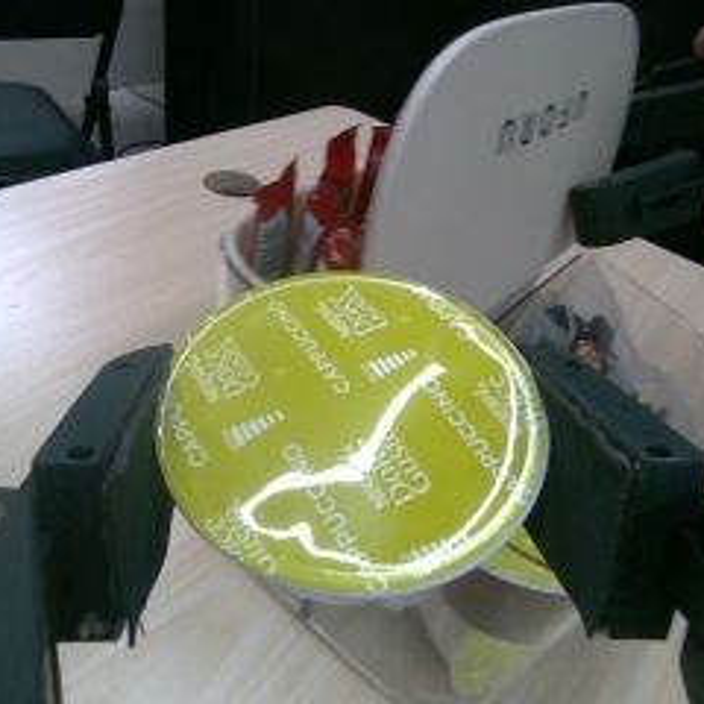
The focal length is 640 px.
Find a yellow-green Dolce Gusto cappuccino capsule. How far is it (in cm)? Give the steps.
Location: (353, 418)
Edges: (159, 437), (544, 437)
Span in pixels = 544 - 159 = 385 px
Actual span ≈ 4.8 cm
Distance = focal length × actual span / span in pixels = 640 × 4.8 / 385 = 8.0 cm
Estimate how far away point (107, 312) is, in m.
0.386
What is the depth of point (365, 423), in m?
0.080
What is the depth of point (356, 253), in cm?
17.5
